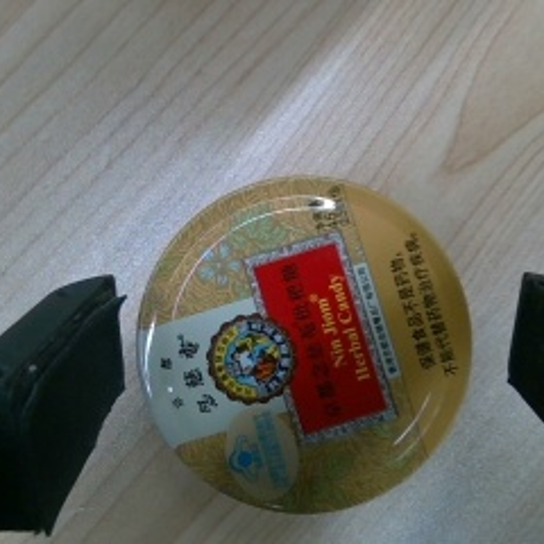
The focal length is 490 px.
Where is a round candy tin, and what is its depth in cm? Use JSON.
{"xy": [307, 334], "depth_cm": 10.2}
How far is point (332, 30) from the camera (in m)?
0.13
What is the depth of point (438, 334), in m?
0.10
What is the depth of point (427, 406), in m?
0.10
